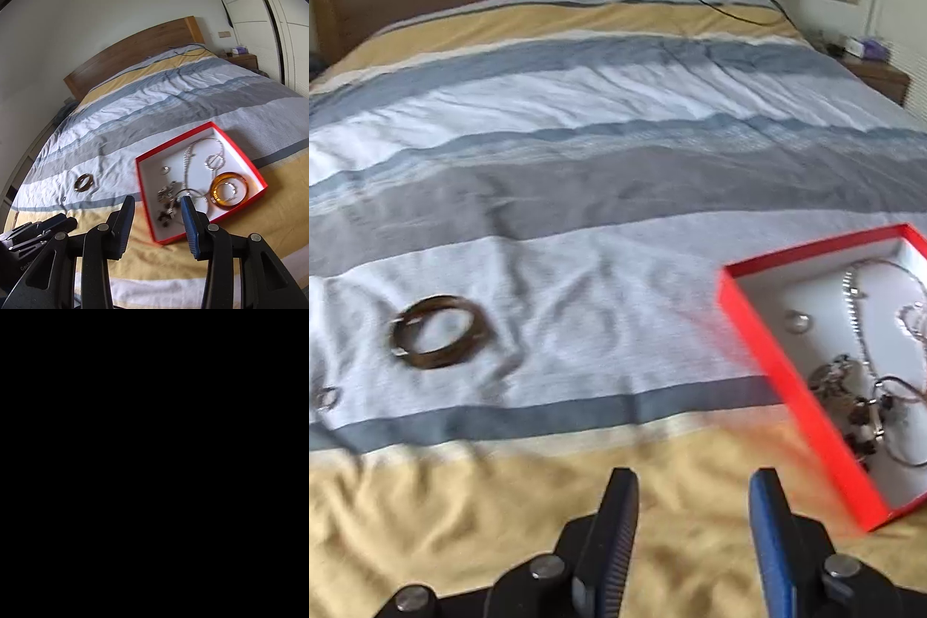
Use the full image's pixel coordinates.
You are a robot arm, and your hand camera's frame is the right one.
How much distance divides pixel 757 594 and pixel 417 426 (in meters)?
0.234

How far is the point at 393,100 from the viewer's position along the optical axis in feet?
2.700

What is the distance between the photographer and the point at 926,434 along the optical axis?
0.822ft

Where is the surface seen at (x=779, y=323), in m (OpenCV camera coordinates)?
(0.119, 0.010, 0.324)

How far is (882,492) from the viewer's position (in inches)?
8.86

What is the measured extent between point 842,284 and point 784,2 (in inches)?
70.64

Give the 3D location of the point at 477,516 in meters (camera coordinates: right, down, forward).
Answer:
(-0.084, 0.114, 0.233)

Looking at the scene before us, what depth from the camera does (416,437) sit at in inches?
10.72

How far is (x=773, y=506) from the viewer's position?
0.302 feet

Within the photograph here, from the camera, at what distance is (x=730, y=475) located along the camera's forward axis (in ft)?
0.809

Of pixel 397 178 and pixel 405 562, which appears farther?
pixel 397 178

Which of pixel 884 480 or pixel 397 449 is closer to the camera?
pixel 884 480

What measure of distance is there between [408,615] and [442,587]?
180 mm

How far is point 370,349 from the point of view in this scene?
0.325 meters

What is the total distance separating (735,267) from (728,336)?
0.163ft

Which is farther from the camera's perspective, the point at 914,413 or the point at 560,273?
the point at 560,273

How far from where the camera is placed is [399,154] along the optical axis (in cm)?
58.2
